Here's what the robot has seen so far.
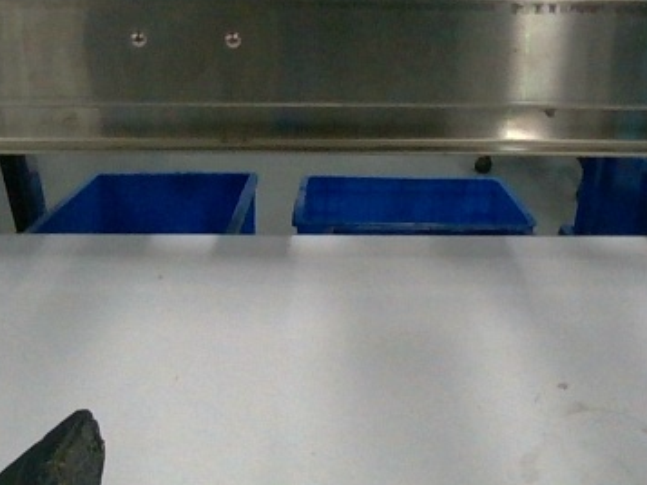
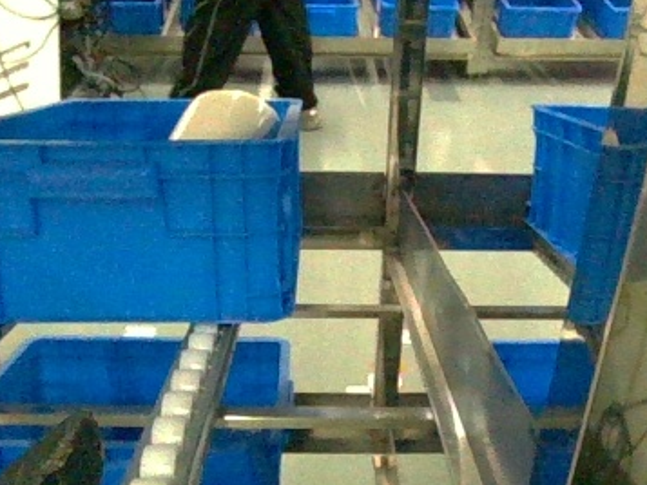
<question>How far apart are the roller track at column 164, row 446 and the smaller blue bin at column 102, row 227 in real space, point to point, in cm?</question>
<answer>21.6 cm</answer>
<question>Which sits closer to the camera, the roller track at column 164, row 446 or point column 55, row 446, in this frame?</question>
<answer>Point column 55, row 446</answer>
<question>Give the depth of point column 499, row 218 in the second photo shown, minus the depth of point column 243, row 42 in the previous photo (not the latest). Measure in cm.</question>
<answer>57.1 cm</answer>
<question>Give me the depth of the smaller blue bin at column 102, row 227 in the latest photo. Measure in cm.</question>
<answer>61.4 cm</answer>
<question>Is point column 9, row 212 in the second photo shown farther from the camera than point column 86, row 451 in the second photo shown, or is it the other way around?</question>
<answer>Point column 9, row 212 in the second photo shown</answer>
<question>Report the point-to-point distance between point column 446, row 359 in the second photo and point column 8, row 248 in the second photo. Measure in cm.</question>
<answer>38.0 cm</answer>
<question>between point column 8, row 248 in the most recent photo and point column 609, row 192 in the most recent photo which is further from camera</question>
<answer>Point column 8, row 248 in the most recent photo</answer>
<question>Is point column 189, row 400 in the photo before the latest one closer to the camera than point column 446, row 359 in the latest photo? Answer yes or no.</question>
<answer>Yes</answer>
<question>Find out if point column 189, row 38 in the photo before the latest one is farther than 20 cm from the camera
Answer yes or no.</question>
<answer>Yes</answer>
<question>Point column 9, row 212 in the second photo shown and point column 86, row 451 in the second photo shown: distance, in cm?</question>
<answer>56.6 cm</answer>
